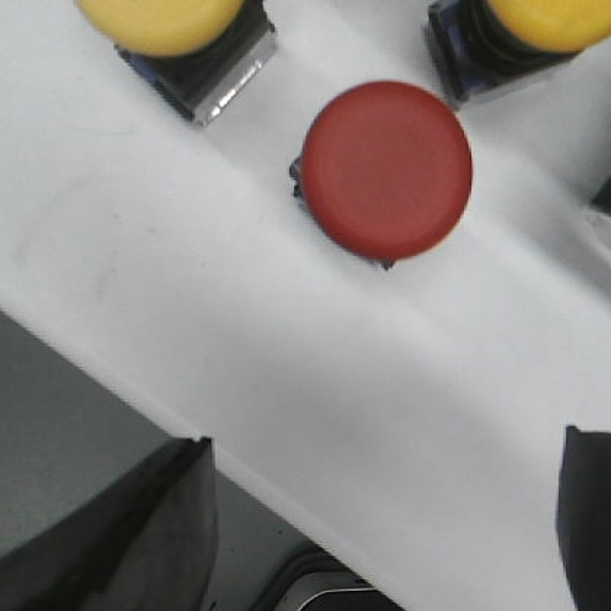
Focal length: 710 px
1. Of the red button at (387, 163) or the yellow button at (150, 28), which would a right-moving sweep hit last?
the red button
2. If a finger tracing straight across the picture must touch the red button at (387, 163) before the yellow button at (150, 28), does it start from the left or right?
right
